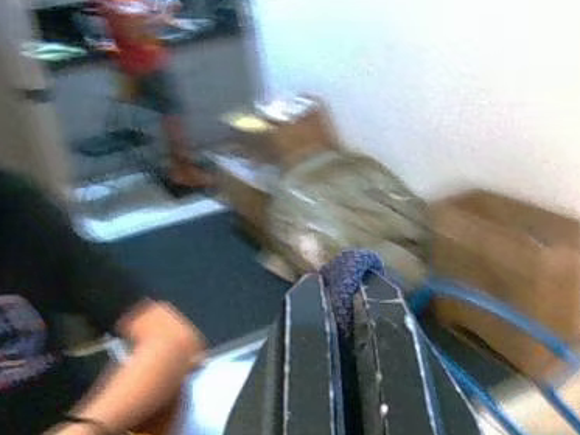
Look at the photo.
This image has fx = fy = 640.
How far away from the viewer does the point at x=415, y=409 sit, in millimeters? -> Approx. 72 millimeters.
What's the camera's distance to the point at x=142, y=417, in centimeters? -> Approx. 62.5 centimeters.
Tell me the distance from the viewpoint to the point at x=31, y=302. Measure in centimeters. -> Approx. 72.6 centimeters.
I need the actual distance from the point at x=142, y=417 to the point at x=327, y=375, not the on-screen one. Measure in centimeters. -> Approx. 59.5 centimeters.
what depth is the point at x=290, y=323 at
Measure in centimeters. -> Approx. 8.7 centimeters.
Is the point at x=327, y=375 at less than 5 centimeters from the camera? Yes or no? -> No.
